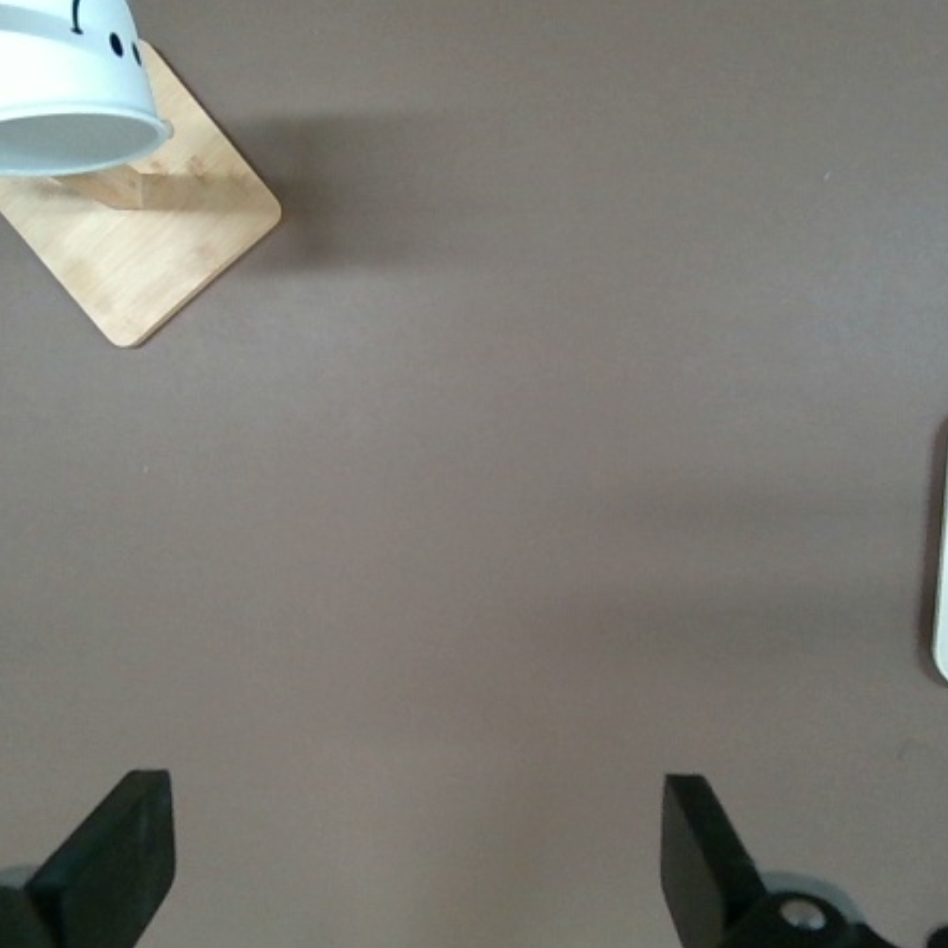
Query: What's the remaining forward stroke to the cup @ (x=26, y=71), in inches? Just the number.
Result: 6.9
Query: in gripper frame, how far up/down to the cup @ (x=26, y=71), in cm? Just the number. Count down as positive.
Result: -21.6
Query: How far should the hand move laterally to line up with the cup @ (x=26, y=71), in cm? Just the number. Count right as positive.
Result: -16.3
